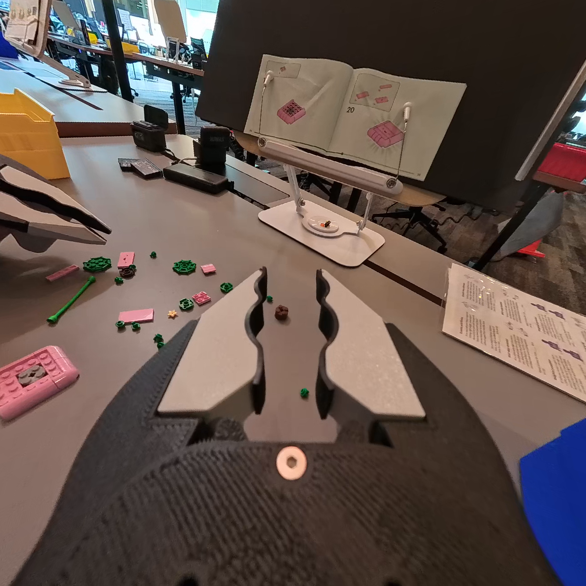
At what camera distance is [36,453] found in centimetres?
17.2

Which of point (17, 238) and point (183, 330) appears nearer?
point (183, 330)

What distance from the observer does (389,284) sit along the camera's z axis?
395mm

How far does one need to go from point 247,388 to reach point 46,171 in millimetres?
614

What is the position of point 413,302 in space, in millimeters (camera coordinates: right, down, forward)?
(182, 14, 371)

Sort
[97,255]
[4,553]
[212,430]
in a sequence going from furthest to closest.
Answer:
[97,255] → [4,553] → [212,430]

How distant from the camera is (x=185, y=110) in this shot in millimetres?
4343

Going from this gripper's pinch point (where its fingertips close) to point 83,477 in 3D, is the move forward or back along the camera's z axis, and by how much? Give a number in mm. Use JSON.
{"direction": "back", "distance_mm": 102}

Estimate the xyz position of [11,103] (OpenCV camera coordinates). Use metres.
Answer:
(-0.560, -0.376, 0.489)

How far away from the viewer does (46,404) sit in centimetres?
19.4

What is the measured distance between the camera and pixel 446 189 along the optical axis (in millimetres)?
305

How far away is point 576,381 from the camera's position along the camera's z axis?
11.95 inches

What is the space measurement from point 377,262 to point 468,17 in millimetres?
300

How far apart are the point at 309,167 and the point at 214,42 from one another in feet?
0.800

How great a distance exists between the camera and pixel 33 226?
0.242 m

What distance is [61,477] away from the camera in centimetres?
16.4

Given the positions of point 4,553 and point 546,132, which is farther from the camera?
point 546,132

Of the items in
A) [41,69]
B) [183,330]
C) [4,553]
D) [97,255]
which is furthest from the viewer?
[41,69]

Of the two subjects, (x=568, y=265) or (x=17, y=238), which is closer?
(x=17, y=238)

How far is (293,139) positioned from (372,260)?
0.233 metres

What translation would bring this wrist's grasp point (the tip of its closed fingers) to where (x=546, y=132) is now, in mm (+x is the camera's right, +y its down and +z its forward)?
(271, -158, 111)

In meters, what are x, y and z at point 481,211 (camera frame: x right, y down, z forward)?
(2.379, -1.028, 3.108)

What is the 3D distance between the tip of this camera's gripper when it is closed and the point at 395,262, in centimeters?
35.0

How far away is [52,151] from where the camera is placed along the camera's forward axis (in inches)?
16.86

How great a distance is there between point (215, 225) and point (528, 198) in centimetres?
174.4

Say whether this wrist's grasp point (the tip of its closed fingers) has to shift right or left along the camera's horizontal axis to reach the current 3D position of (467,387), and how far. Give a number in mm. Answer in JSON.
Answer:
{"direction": "right", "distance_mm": 195}

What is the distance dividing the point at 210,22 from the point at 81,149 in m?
6.377
